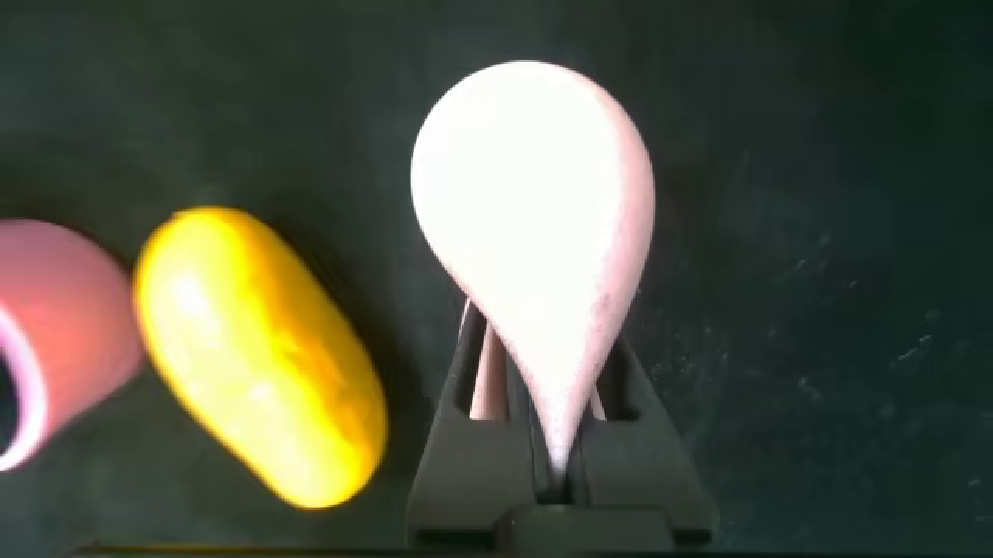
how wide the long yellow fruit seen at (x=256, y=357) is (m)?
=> My estimate is 0.061 m.
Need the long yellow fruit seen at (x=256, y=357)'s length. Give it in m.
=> Probably 0.115 m.
